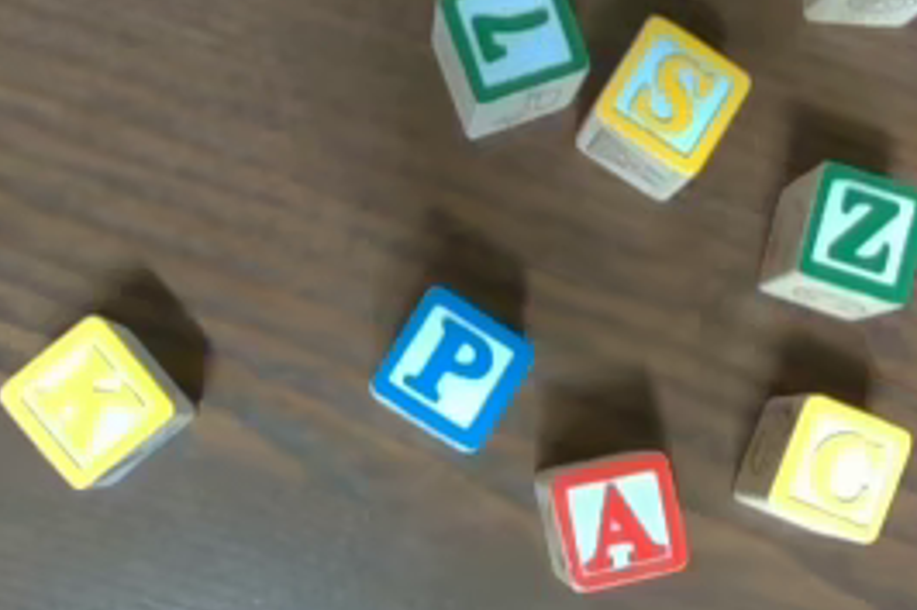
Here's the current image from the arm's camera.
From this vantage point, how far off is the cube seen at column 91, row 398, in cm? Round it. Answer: Close to 26 centimetres.
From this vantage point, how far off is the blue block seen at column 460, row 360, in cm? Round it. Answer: Close to 27 centimetres.
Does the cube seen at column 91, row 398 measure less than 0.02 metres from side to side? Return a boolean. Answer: False
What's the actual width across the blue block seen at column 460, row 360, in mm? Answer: Somewhere near 30 millimetres.
